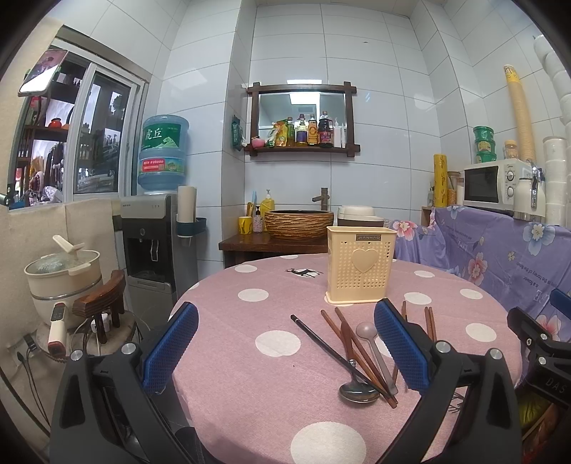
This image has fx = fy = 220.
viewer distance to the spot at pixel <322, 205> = 136 cm
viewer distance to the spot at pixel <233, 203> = 127 cm
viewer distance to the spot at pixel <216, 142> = 104 cm
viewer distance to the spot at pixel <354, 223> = 96 cm
